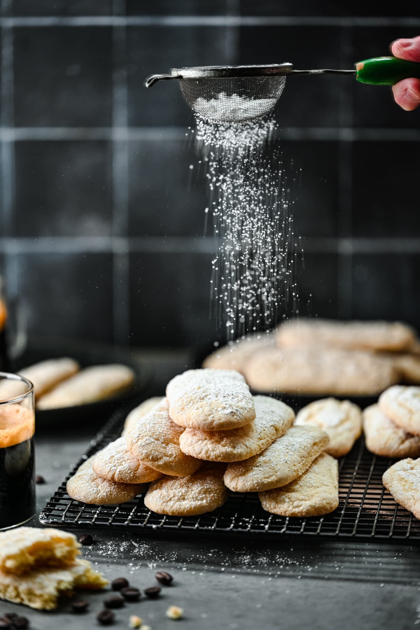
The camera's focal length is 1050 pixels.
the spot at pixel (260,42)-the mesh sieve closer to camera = The mesh sieve
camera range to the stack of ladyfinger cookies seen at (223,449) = 68.3cm
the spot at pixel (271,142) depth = 78.2cm
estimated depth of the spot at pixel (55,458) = 81.4cm
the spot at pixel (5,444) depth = 68.5cm
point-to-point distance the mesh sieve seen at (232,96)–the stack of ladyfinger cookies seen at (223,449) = 25.3cm
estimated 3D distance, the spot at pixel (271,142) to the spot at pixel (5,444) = 29.6cm
